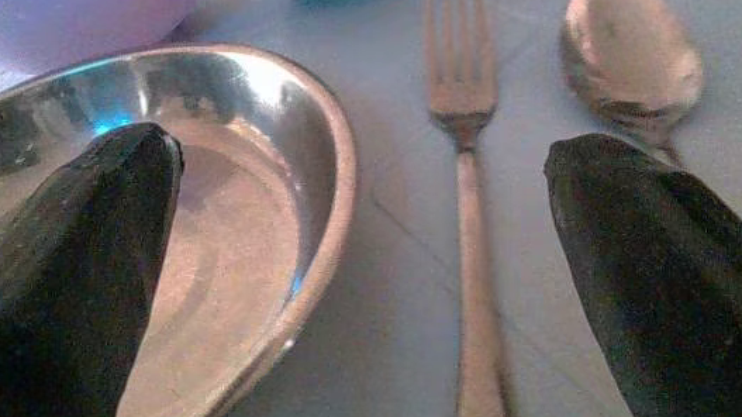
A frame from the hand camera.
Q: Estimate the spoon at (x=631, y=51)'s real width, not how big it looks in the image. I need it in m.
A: 0.048 meters
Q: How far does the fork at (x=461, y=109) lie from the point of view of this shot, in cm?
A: 18.2 centimeters
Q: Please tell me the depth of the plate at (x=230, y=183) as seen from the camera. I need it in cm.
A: 17.4 centimeters
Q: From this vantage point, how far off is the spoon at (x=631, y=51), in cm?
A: 16.8 centimeters
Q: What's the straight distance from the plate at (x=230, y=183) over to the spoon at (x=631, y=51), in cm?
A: 12.7 centimeters
